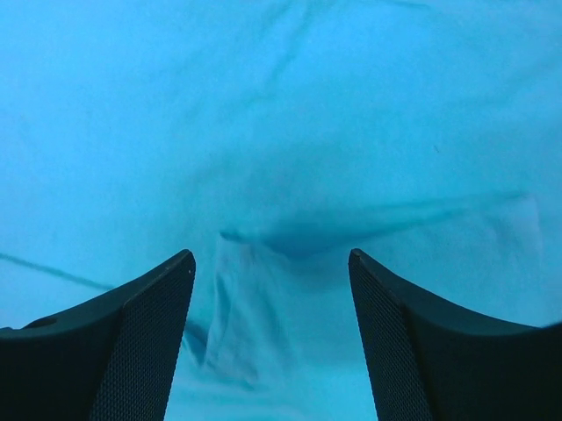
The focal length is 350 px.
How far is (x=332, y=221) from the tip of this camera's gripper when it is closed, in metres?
0.054

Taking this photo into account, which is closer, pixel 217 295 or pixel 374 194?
pixel 374 194

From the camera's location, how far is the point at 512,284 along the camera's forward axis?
17.6cm

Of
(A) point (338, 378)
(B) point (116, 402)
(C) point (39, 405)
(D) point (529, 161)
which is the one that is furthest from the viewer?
(A) point (338, 378)

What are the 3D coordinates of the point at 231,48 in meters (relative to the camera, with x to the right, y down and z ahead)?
(-0.029, -0.092, 0.193)

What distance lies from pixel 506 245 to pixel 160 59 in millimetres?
217

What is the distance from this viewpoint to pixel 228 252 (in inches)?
7.97

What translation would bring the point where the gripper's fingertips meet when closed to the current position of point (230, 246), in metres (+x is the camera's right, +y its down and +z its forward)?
(-0.025, 0.000, 0.053)

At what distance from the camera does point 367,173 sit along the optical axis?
18.4 centimetres

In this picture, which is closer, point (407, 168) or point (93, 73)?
point (407, 168)

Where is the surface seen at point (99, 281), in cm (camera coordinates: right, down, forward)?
(-11.9, 4.4, 22.1)

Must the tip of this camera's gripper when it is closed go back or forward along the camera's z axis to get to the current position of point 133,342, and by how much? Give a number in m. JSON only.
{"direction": "back", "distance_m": 0.057}

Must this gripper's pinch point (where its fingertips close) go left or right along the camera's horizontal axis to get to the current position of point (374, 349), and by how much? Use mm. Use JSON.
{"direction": "right", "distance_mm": 36}

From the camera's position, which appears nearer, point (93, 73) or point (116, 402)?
point (116, 402)

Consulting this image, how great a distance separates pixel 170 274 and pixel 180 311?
0.066 ft

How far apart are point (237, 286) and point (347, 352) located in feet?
0.240

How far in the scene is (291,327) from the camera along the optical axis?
19.9cm

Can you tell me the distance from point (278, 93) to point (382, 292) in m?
0.129

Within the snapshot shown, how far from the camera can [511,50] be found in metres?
0.167

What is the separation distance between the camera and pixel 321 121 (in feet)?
0.613

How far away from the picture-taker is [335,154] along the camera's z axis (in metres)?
0.187

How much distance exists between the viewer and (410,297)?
0.092 meters

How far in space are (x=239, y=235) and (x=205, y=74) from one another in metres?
0.095

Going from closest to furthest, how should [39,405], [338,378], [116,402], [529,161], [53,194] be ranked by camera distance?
[39,405]
[116,402]
[529,161]
[338,378]
[53,194]

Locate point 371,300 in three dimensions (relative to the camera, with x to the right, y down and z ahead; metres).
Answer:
(0.030, 0.030, 0.115)

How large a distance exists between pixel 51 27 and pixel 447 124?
24.3 cm

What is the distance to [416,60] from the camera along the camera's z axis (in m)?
0.175
